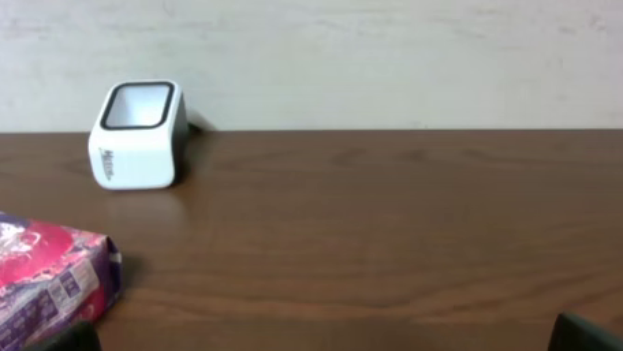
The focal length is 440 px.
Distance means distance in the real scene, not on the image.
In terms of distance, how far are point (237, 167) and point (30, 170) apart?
0.842ft

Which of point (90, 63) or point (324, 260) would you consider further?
point (90, 63)

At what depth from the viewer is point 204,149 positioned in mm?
581

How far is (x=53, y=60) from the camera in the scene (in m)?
0.585

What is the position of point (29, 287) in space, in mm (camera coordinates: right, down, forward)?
(-172, 68, 268)

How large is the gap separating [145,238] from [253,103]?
9.94 inches

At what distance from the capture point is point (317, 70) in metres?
0.570

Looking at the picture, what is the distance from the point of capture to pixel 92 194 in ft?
1.598

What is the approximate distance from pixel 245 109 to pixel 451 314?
39.3cm

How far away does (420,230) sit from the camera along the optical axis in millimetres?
407

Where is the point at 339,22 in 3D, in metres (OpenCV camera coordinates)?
(0.034, -0.183, 0.541)

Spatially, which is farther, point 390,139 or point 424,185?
point 390,139

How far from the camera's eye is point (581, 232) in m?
0.394

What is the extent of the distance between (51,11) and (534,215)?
0.602 metres

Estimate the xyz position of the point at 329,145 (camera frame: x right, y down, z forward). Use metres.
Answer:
(0.024, -0.038, 0.576)

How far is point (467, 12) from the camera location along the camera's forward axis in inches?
20.72

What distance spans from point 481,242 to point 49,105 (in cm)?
58.0

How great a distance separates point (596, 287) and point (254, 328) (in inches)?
10.29

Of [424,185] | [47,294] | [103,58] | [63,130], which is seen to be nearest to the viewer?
[47,294]

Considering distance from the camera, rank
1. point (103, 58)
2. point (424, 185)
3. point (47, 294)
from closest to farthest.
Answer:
1. point (47, 294)
2. point (424, 185)
3. point (103, 58)

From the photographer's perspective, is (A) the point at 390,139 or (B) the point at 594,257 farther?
(A) the point at 390,139

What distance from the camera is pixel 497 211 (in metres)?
0.430

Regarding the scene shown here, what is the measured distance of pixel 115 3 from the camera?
1.794 ft
